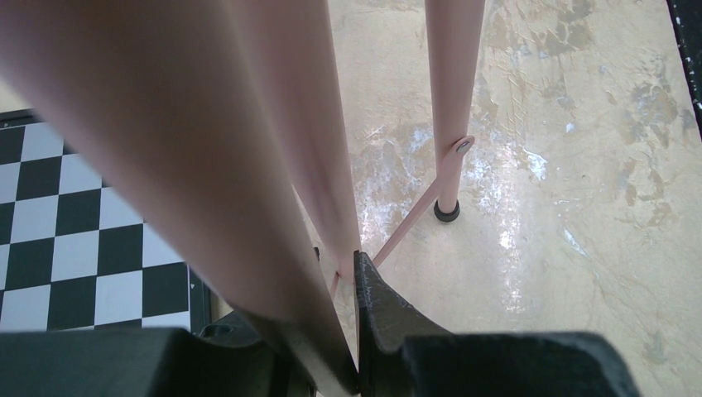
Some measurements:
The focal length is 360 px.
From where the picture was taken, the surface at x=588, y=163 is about 0.30 m away.
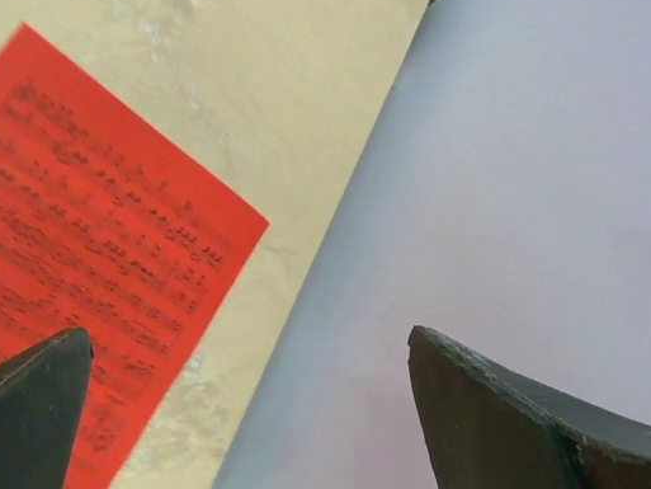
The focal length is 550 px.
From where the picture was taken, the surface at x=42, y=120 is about 0.32 m away.
